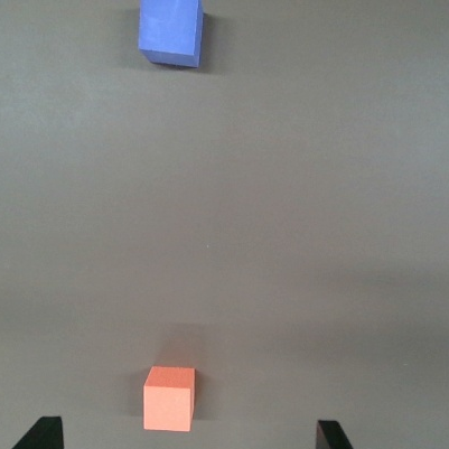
To grasp the orange block at (169,399), the gripper must open about 66 mm.
Of the purple block at (169,30) and the orange block at (169,399), the more remote from the camera is the orange block.
The estimated distance from the orange block at (169,399) to the purple block at (169,30) is 432 mm.
